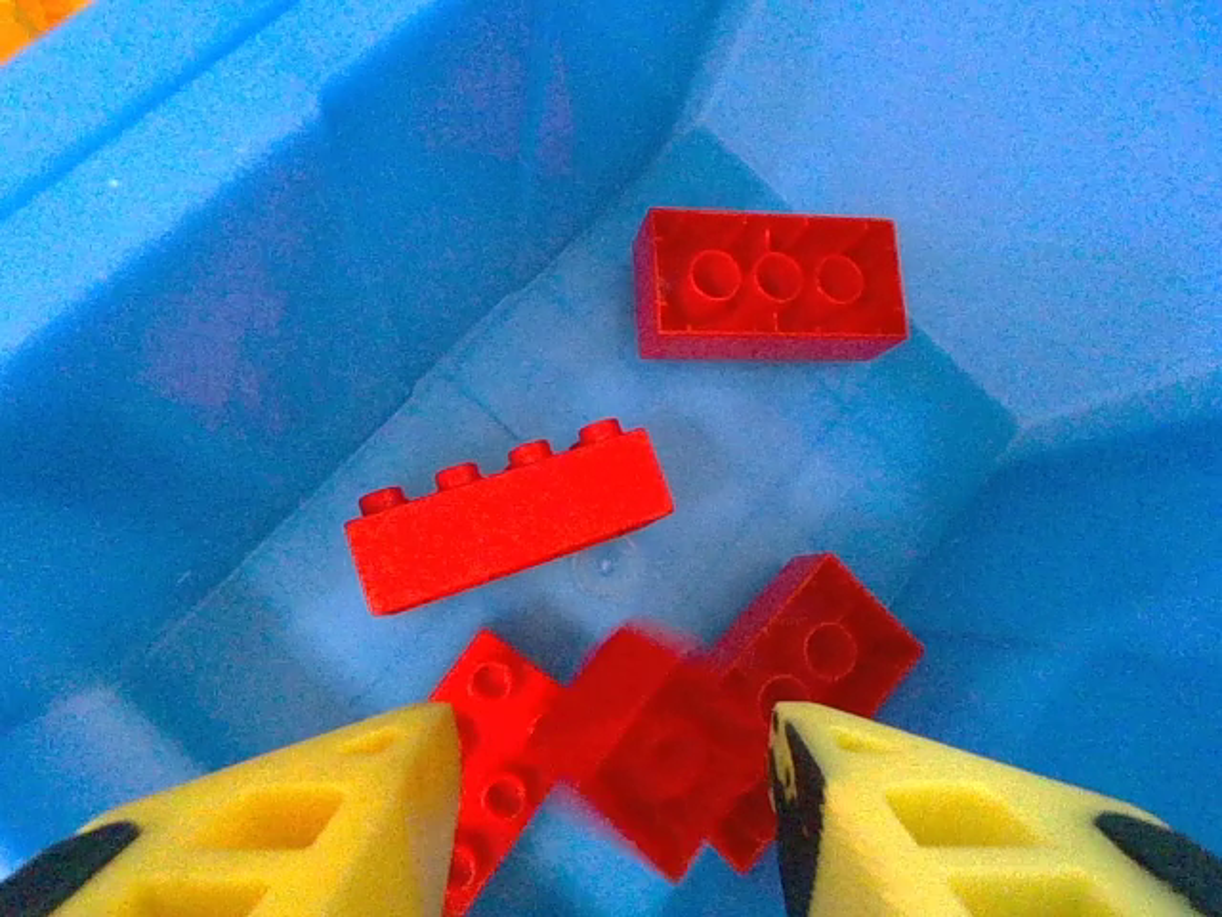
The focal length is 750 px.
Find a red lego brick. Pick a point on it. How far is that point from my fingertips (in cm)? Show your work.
Where the fingertips would meet: pixel (614, 744), depth ~ 9.3 cm
Red lego brick: pixel (732, 285), depth ~ 18.0 cm
Ahead = object depth - fingertip depth = 18.0 - 9.3 = 8.7 cm
Right of the fingertips ~ 3.0 cm
Down from the fingertips ~ -7.7 cm
Total distance = sqrt(ahead**2 + right**2 + down**2) = sqrt(8.7**2 + 3.0**2 + (-7.7)**2) = 12.0 cm
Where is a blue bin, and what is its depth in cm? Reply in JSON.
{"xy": [316, 237], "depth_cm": 9.6}
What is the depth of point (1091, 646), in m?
0.132
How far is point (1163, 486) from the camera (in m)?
0.149
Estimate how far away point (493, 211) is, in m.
0.137
